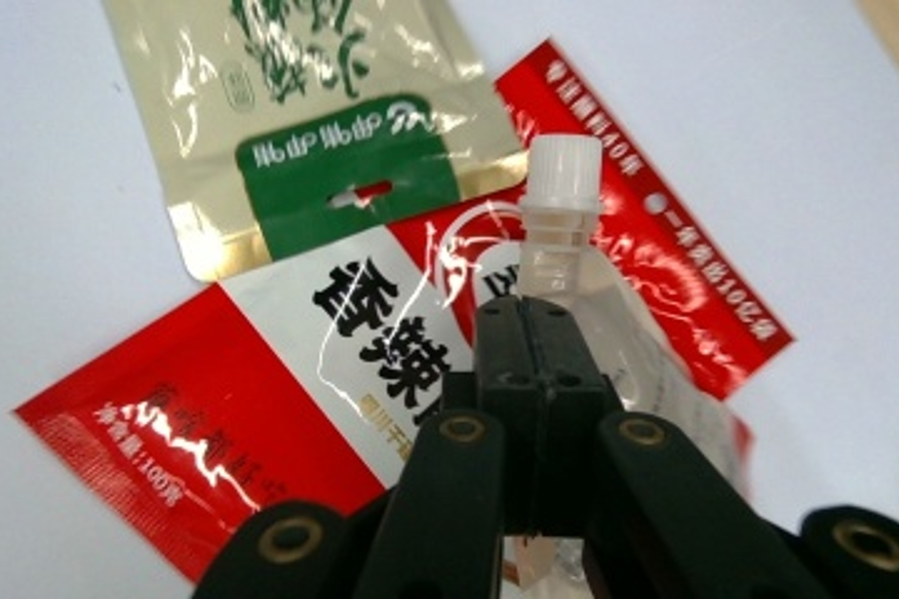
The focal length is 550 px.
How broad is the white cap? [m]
0.019 meters
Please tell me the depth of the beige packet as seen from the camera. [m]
0.205 meters
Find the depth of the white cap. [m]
0.153 meters
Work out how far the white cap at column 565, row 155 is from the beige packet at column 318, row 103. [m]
0.104 meters
